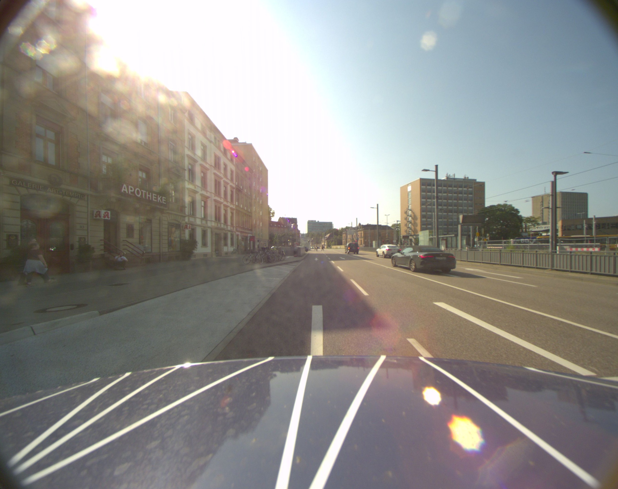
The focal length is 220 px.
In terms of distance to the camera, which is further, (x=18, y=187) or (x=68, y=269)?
(x=68, y=269)

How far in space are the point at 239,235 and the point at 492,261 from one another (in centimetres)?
3402

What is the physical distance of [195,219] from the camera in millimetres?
23816

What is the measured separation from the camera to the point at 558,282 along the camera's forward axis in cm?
914

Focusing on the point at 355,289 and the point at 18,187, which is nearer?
the point at 355,289

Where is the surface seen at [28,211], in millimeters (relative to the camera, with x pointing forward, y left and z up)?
(10140, 13191, 1663)

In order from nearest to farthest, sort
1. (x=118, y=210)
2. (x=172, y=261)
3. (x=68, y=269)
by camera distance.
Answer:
1. (x=68, y=269)
2. (x=118, y=210)
3. (x=172, y=261)

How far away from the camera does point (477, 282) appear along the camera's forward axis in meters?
8.86

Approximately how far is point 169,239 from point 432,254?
21491 mm

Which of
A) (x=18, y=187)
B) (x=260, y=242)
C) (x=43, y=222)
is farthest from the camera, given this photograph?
(x=260, y=242)

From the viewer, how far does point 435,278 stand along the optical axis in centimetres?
988

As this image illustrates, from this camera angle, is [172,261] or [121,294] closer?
[121,294]

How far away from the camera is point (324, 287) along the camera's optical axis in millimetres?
8544

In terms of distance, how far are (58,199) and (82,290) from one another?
6.78m

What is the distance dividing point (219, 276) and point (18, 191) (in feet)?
30.5

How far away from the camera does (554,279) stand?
9.54 metres

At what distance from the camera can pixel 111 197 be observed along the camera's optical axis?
12.9 meters

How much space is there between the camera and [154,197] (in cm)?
1643

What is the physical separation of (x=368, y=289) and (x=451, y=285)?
3235mm

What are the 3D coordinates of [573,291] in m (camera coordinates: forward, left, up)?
(7.33, -8.89, -1.51)

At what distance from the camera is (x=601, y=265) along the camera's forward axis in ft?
27.6

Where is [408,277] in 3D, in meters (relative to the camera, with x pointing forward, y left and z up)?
(10.27, -4.66, -1.42)

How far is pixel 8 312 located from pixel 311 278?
930 centimetres
